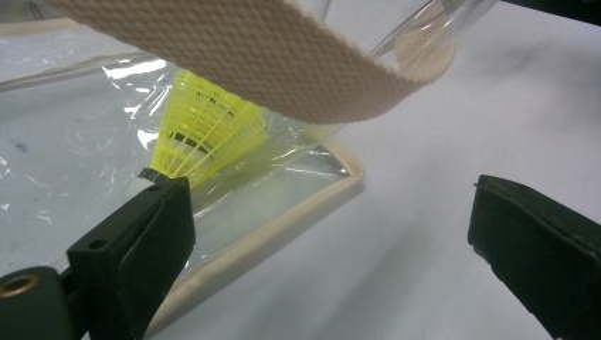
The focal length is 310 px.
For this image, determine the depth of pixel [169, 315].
approximately 13.1 centimetres
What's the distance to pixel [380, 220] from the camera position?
approximately 18.0 centimetres
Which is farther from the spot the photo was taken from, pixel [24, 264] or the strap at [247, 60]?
pixel [24, 264]
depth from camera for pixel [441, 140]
approximately 23.8 centimetres
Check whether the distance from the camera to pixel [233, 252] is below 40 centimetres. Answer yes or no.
yes
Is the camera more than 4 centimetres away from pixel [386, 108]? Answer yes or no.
yes
